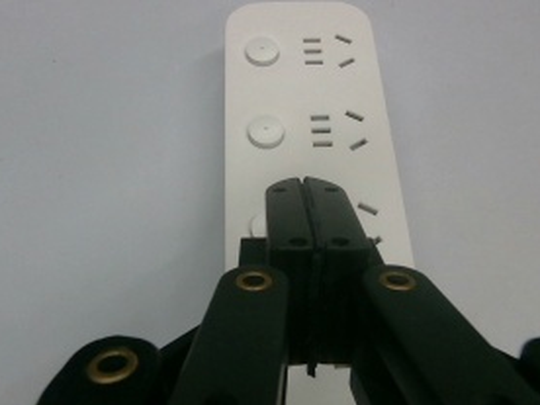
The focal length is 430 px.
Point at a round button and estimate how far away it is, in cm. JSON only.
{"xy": [265, 132], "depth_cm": 17.6}
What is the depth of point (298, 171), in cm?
17.1
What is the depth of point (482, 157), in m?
0.21
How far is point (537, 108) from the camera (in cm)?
22.0
